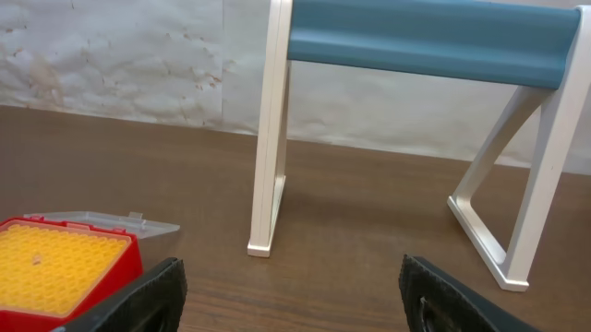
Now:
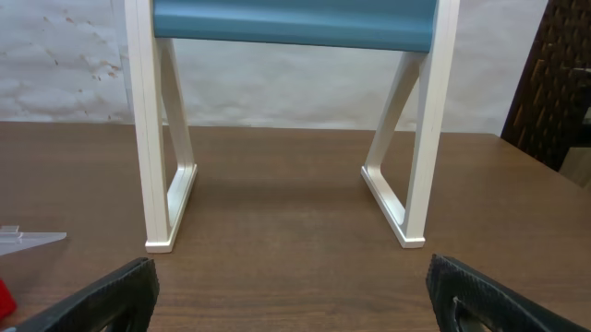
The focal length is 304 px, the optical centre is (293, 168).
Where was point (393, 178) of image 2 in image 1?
[484, 213]
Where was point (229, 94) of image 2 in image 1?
[315, 111]
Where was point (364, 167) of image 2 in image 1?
[452, 197]
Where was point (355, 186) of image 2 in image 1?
[441, 216]
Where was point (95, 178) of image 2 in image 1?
[196, 178]
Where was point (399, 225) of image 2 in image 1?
[497, 264]
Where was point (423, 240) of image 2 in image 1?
[526, 284]
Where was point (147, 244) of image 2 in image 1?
[249, 247]
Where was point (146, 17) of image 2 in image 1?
[284, 41]
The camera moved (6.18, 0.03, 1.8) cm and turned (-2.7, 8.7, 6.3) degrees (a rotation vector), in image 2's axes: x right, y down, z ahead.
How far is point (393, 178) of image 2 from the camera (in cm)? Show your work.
Match in image 1: (484, 213)
Lens distortion: small
Without the rotation = (484, 213) rotated by (2.7, -8.7, -6.3) degrees = (427, 178)
Parallax in x = 427 - 393 = 34 px
Pixels from centre = 427 - 293 = 134 px
Depth = (focal length × move right - pixels from centre × move ahead) / parallax = (304 × 6.18 - 134 × 1.8) / 34 = (1878.72 - 241.2) / 34 = 1637.52 / 34 = 48.2 cm
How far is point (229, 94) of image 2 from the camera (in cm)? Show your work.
Match in image 1: (315, 111)
Lens distortion: small
Without the rotation = (315, 111) rotated by (2.7, -8.7, -6.3) degrees = (262, 96)
Parallax in x = 262 - 229 = 33 px
Pixels from centre = 262 - 293 = -31 px
Depth = (focal length × move right - pixels from centre × move ahead) / parallax = (304 × 6.18 - (-31) × 1.8) / 33 = (1878.72 - (-55.8)) / 33 = 1934.52 / 33 = 58.6 cm
